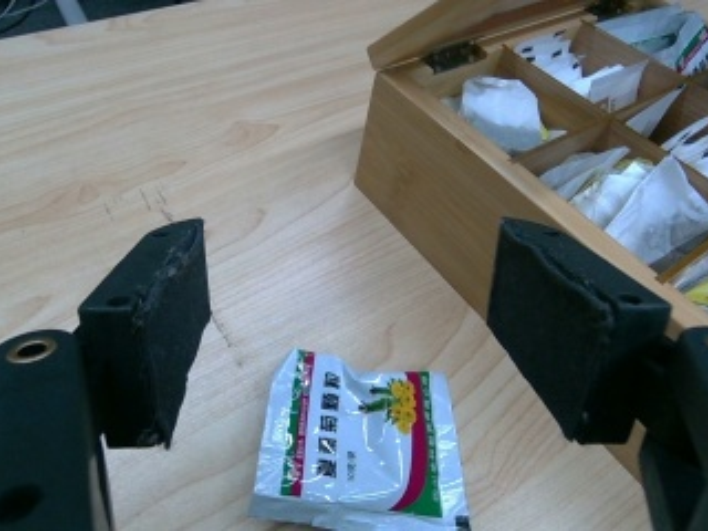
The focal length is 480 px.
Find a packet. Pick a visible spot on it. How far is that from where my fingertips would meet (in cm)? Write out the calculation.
Where the fingertips would meet: at (339, 245), depth ≈ 10.8 cm
Packet: at (359, 465), depth ≈ 17.8 cm
Forward = object depth − fingertip depth = 17.8 − 10.8 = 7.0 cm
Right of the fingertips ≈ 1.0 cm
Down from the fingertips ≈ 7.9 cm
Straight-line distance = √(forward² + right² + down²) = √(7.0² + 1.0² + 7.9²) = 10.6 cm
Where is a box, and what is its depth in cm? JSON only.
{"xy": [441, 180], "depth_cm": 22.2}
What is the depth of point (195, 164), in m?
0.287
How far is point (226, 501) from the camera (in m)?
0.180
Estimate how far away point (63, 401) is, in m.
0.061
